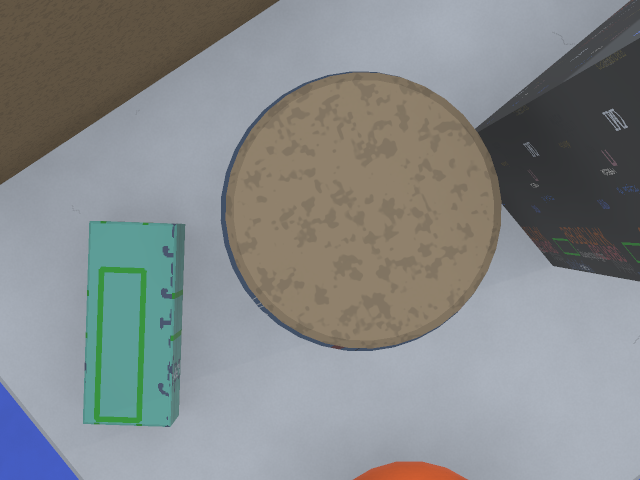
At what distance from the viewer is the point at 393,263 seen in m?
0.249

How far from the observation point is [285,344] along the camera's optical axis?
400 millimetres

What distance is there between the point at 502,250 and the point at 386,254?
15.9 centimetres

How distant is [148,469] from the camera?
40.1 centimetres

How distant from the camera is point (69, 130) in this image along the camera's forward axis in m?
0.385

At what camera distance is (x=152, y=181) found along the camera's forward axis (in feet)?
1.309

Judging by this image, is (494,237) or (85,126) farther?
(85,126)

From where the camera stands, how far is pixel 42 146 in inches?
15.07

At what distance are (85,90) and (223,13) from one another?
0.053 meters

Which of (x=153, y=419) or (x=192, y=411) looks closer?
(x=153, y=419)

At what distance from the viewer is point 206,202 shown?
15.72 inches

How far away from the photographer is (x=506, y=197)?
37.9 cm

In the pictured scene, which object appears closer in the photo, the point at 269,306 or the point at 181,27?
the point at 269,306

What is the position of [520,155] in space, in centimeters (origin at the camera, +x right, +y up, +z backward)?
(5.6, 2.4, -30.7)

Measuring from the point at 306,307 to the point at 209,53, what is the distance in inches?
6.88

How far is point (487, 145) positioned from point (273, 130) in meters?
0.111

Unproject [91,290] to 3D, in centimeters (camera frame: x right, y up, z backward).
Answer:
(-7.8, -1.7, -37.5)
